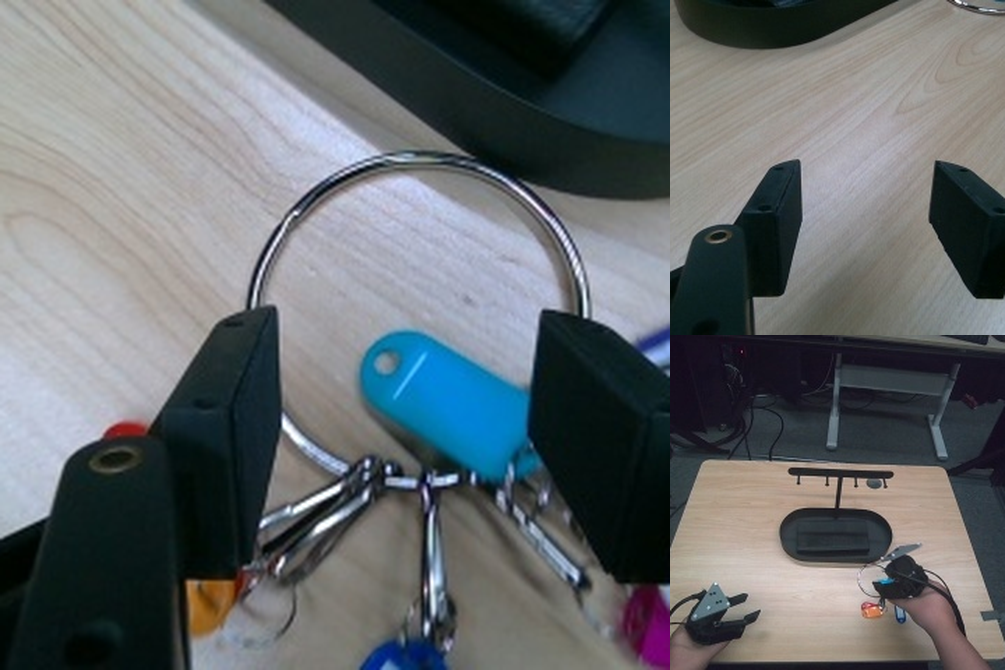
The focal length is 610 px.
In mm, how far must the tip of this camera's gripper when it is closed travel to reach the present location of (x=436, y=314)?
47

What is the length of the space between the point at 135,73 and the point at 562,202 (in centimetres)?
12.3

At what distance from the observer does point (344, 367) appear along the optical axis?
152 mm

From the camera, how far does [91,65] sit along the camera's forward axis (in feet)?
0.559

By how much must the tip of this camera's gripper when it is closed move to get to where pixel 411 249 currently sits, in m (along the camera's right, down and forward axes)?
(0.007, -0.031, 0.046)

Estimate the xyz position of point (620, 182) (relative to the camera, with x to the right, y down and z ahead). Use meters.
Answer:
(0.073, -0.039, 0.152)

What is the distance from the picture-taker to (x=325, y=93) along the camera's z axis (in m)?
0.168

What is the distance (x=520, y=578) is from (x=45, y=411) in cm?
12.1

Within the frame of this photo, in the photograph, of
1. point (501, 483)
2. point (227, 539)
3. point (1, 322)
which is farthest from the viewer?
point (1, 322)

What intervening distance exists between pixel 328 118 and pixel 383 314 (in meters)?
0.057

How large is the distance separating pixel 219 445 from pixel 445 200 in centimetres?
10.9

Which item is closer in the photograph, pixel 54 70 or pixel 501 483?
pixel 501 483

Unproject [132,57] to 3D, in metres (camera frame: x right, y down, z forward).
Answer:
(-0.056, -0.078, 0.171)

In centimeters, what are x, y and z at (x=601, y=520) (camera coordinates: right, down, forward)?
(3.7, 2.5, 8.1)

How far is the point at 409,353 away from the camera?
5.72 inches

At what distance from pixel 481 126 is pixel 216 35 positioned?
80mm

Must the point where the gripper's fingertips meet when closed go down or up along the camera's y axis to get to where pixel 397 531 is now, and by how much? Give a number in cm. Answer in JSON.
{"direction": "down", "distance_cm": 3.8}

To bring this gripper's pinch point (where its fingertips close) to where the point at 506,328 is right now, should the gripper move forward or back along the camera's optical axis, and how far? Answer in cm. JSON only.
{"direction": "forward", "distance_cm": 4.2}

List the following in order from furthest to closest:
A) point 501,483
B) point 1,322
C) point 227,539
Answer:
point 1,322 > point 501,483 > point 227,539

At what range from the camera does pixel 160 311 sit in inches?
6.12

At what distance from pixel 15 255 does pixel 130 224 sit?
3.0 centimetres

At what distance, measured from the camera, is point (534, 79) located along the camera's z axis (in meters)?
0.166

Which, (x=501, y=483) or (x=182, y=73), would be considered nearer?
(x=501, y=483)

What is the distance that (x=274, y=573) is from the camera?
13.8cm

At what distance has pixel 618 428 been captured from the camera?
7.8 centimetres

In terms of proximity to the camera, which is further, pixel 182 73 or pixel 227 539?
pixel 182 73

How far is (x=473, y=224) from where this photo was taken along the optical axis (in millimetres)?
160
